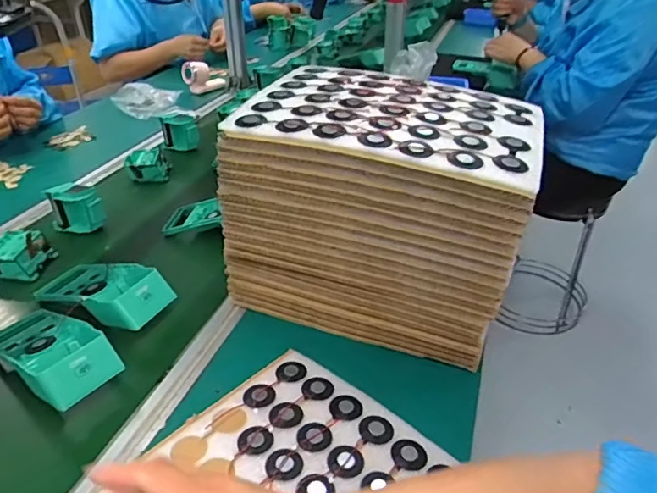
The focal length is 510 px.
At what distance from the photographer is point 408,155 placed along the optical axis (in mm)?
484

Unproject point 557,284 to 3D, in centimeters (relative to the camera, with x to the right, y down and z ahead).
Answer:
(79.4, 13.1, 178.0)

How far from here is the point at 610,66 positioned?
0.984 meters

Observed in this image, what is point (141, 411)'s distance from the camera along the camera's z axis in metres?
0.538

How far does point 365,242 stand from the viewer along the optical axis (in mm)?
540

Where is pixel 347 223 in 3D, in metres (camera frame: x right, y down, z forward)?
(0.020, -0.024, 0.535)

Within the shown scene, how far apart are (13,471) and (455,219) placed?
53.9 centimetres

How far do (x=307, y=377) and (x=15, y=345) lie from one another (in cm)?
34.5

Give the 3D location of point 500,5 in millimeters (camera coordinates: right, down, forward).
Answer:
(438, -612, 1306)

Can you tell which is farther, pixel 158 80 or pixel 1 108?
pixel 158 80

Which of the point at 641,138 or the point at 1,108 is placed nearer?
the point at 1,108

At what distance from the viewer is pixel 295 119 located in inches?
21.06

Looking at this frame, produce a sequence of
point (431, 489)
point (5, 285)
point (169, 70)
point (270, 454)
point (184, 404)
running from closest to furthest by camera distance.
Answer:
point (431, 489)
point (270, 454)
point (184, 404)
point (5, 285)
point (169, 70)

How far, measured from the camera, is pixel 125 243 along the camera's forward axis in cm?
82.2

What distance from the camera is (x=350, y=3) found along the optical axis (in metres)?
2.408

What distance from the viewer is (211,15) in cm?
179.0

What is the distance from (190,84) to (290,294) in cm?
97.7

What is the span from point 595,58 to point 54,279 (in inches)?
41.35

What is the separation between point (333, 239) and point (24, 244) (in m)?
0.479

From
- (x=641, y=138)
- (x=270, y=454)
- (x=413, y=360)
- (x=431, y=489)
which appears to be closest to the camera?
(x=431, y=489)

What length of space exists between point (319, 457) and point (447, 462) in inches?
4.73

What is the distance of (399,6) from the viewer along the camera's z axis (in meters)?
1.153

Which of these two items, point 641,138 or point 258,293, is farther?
point 641,138
